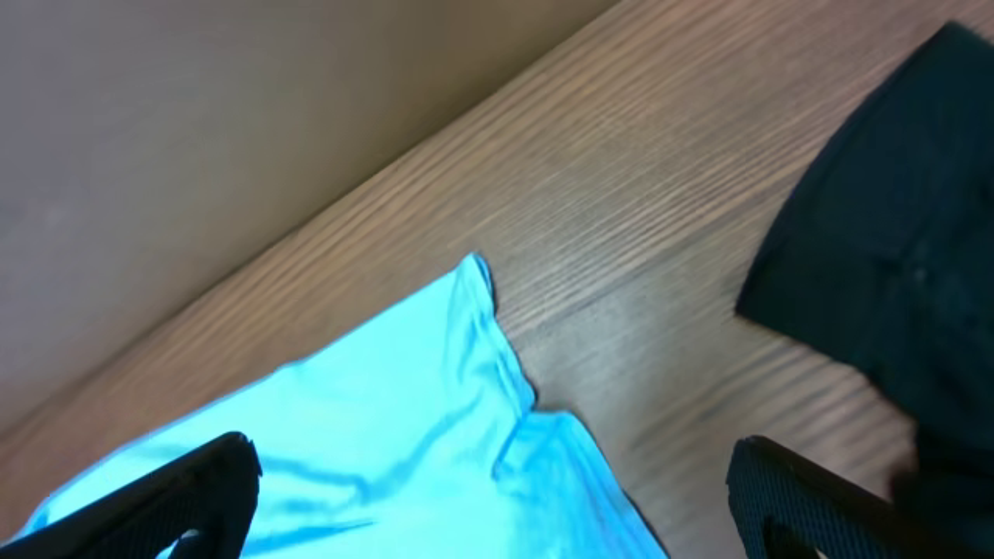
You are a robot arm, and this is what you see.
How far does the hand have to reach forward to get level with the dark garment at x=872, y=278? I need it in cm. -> 18.4 centimeters
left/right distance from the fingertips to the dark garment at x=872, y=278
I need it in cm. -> 21.1 centimeters right
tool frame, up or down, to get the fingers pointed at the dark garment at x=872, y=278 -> down
